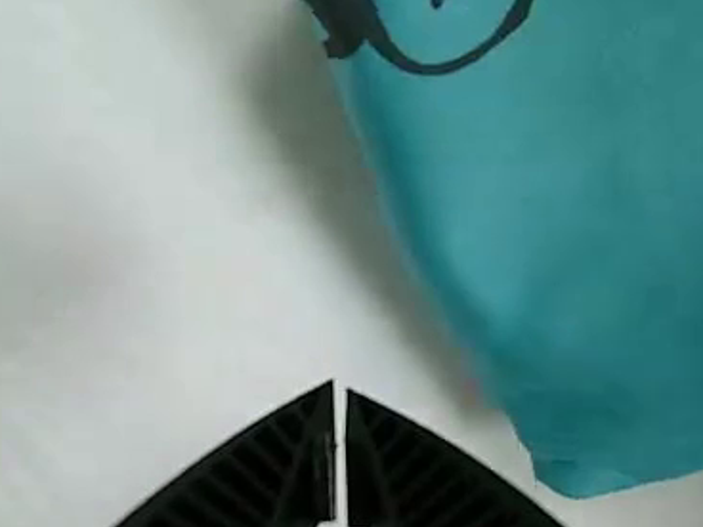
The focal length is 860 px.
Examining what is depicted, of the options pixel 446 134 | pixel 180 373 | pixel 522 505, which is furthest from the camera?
pixel 180 373

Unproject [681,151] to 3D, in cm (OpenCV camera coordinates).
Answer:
(6.9, -2.4, 17.9)

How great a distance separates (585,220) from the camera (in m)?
0.182

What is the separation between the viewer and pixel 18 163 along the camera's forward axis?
0.197 metres

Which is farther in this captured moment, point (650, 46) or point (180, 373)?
point (180, 373)

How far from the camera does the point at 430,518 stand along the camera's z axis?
0.102 metres

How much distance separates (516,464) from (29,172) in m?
0.134

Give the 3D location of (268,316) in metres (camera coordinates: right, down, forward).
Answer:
(-0.020, 0.012, 0.204)

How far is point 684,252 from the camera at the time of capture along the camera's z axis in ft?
0.602

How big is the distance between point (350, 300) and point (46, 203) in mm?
72

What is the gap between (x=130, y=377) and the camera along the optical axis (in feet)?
0.690

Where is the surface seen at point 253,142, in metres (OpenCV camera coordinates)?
(-0.022, -0.027, 0.192)

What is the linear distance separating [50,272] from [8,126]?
34mm

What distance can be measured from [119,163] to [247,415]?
6.7 centimetres

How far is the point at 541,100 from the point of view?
0.573ft

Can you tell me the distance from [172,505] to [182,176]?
0.106 metres

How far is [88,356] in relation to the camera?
209 millimetres

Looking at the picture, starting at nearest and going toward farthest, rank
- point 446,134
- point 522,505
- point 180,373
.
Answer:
point 522,505 → point 446,134 → point 180,373

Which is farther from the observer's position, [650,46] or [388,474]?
[650,46]

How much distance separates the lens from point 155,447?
0.216 meters

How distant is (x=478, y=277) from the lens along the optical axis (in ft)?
0.596
